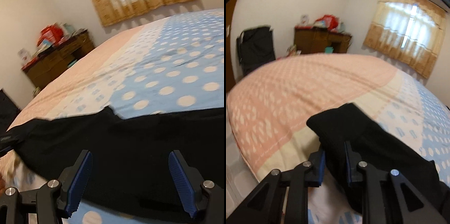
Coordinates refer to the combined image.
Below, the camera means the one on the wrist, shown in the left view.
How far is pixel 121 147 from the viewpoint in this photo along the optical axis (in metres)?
0.213

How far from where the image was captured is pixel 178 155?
9.8cm

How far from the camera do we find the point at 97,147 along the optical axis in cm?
23.4

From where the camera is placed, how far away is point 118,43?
903 mm

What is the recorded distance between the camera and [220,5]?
1.300 m

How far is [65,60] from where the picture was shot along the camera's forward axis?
2.080m

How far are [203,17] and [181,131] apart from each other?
95.3 centimetres

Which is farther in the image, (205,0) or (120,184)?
(205,0)

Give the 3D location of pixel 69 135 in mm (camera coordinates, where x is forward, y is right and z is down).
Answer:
(295, -83, 45)

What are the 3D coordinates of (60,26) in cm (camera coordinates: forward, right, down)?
(224.6, -91.2, -143.2)

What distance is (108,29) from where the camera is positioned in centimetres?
224.8

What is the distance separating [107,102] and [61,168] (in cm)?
17.8

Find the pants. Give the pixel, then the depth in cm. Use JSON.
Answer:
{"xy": [191, 145], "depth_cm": 15.9}

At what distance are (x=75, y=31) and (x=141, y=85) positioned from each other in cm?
259.1

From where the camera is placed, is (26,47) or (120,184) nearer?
(120,184)

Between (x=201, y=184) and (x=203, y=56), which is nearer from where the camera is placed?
(x=201, y=184)

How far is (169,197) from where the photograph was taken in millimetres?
130

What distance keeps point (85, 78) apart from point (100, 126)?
34.9cm
